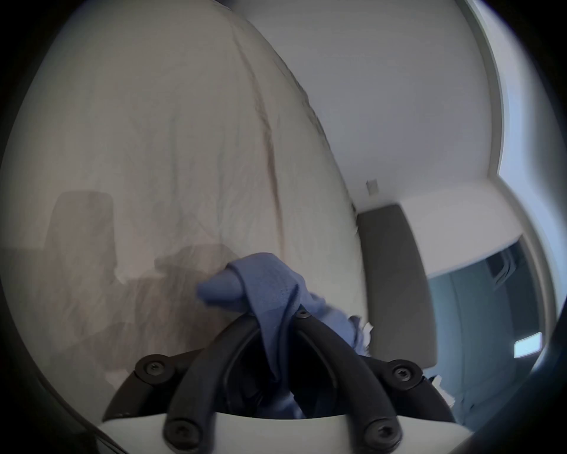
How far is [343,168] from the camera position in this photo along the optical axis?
1354mm

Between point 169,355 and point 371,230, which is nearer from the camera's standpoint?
point 169,355

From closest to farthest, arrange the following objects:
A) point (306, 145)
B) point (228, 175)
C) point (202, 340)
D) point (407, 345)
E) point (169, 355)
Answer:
1. point (169, 355)
2. point (202, 340)
3. point (228, 175)
4. point (306, 145)
5. point (407, 345)

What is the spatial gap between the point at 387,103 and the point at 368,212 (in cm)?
105.9

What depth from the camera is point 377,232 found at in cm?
138.1

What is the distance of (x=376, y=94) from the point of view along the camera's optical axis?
0.840 meters

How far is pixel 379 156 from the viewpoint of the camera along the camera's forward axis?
47.18 inches

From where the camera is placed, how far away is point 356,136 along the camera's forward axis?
112.5cm

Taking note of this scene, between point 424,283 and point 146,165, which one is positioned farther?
point 424,283

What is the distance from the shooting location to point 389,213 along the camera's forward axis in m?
1.432

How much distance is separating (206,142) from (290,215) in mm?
196

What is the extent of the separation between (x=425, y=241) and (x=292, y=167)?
1.427 meters

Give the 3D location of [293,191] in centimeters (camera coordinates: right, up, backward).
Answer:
(2.1, 7.7, -35.7)

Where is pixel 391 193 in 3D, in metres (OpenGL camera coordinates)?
(1.061, 0.339, -1.421)

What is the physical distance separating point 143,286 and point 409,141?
1.665 m

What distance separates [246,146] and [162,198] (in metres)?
0.161

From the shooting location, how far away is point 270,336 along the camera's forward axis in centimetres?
7.8

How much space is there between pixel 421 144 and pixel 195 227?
5.546 ft

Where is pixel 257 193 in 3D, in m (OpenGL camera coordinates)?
(-0.036, 0.049, -0.231)

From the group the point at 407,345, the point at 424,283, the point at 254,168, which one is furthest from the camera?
the point at 424,283

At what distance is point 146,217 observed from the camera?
93mm

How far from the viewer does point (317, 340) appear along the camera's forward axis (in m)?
0.064

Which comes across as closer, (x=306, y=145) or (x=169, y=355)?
(x=169, y=355)
